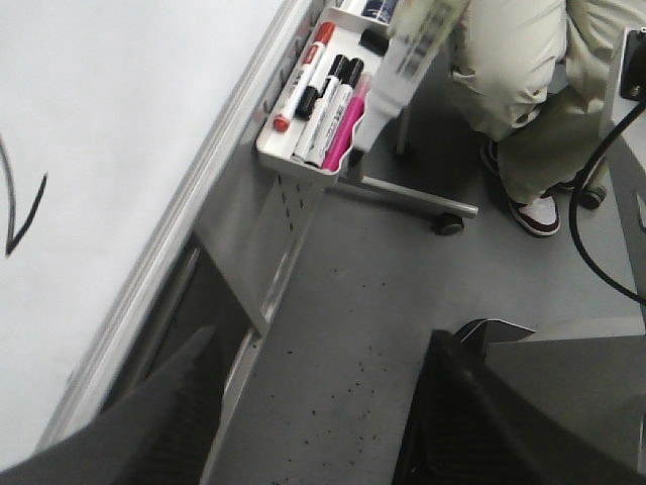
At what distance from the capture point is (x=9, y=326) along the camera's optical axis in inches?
8.76

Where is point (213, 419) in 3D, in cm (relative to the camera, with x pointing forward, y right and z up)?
(10.5, -2.3, -4.1)

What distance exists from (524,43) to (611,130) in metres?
0.406

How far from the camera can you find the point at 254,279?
0.593 m

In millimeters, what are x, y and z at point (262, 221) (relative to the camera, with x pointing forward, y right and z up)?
(561, -69, 1)

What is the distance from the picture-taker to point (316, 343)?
1.082 meters

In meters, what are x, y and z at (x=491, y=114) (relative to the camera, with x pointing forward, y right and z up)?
(0.840, 0.281, 0.181)

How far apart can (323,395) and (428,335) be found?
259 mm

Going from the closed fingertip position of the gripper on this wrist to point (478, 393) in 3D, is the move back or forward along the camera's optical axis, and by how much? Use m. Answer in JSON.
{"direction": "back", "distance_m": 0.031}

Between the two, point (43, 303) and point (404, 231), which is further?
point (404, 231)

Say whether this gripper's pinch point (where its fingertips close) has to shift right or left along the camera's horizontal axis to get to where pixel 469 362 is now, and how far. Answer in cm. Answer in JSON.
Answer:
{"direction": "right", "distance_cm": 2.9}

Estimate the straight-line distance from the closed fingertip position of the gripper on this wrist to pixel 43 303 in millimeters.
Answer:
175

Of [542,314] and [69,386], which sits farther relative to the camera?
[542,314]

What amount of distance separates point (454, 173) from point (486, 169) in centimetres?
7.9

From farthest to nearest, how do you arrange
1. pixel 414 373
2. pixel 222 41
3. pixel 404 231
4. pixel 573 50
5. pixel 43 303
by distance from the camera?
pixel 404 231
pixel 414 373
pixel 573 50
pixel 222 41
pixel 43 303

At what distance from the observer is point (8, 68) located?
0.220 metres

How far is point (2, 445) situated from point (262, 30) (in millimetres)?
277

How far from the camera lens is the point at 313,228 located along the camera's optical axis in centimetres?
120.5

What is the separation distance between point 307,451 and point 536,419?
100.6 cm

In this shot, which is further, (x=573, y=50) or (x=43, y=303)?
(x=573, y=50)

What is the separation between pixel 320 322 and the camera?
1102mm

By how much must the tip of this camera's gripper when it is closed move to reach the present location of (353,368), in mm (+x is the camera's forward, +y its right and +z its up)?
(941, 64, -276)

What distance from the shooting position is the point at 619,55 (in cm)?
45.2

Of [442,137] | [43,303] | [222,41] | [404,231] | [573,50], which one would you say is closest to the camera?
[43,303]

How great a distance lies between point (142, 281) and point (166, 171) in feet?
0.207

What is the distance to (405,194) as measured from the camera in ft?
3.808

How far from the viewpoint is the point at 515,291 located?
112.2 cm
